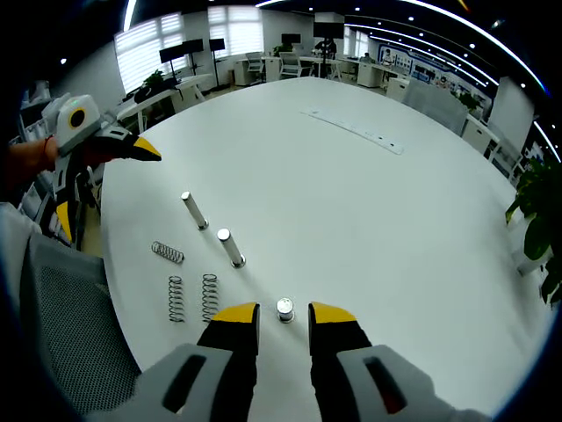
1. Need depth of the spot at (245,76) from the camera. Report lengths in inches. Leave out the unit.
135.9
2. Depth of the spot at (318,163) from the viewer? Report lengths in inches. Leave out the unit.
12.3
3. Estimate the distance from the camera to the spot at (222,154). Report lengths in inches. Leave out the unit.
13.5
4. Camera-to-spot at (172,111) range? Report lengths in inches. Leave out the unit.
85.8
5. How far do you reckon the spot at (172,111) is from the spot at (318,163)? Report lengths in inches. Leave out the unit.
120.7
